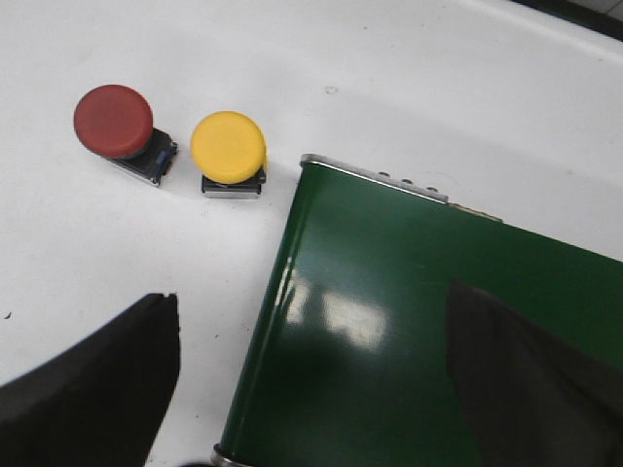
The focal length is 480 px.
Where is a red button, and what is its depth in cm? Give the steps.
Location: (113, 117)
Edges: (113, 85), (113, 158)
Apparent span = 158 - 85 = 73 px
Actual span: about 3.8 cm
Depth = focal length * actual span / apparent span = 480 * 3.8 / 73 = 25.0 cm
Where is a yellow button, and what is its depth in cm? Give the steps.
Location: (228, 145)
Edges: (201, 121), (254, 174)
Apparent span = sqrt((254 - 201)^2 + (174 - 121)^2) = 75 px
Actual span: about 3.9 cm
Depth = focal length * actual span / apparent span = 480 * 3.9 / 75 = 25.0 cm
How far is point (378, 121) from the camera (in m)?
0.337
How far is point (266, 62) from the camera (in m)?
0.336
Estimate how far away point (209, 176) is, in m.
0.245
